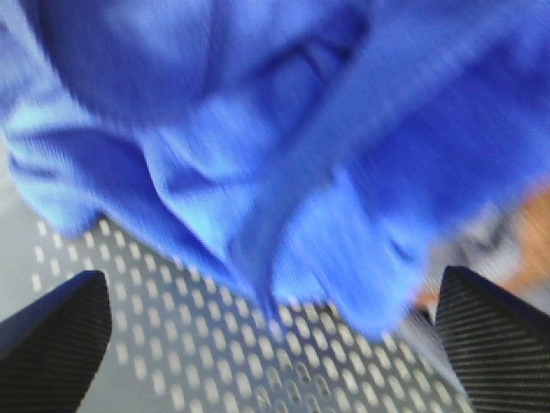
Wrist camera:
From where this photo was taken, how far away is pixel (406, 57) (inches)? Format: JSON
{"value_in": 4.1}
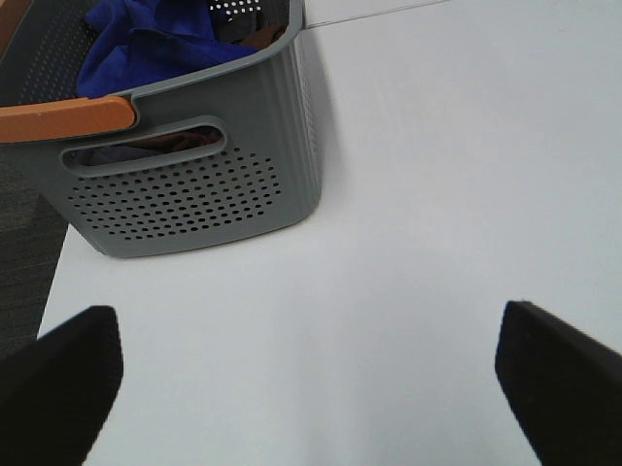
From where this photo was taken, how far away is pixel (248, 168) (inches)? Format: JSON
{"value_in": 15.1}
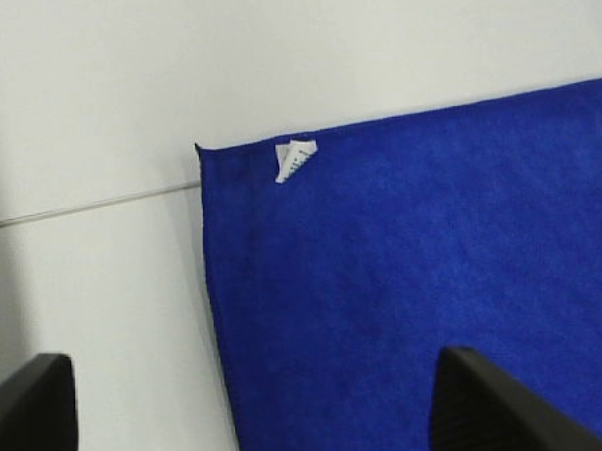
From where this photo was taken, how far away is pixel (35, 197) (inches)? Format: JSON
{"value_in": 15.1}
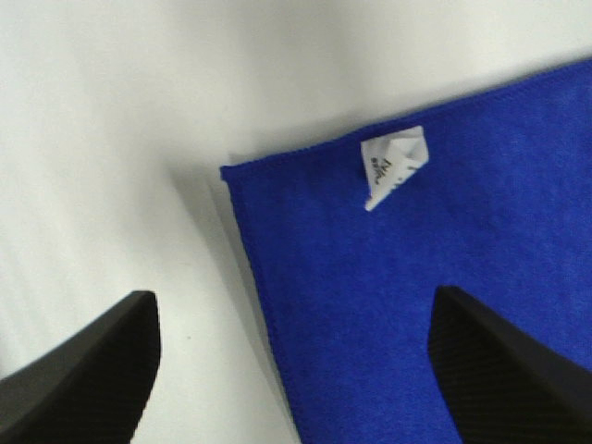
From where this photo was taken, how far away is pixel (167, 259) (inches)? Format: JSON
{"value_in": 7.4}
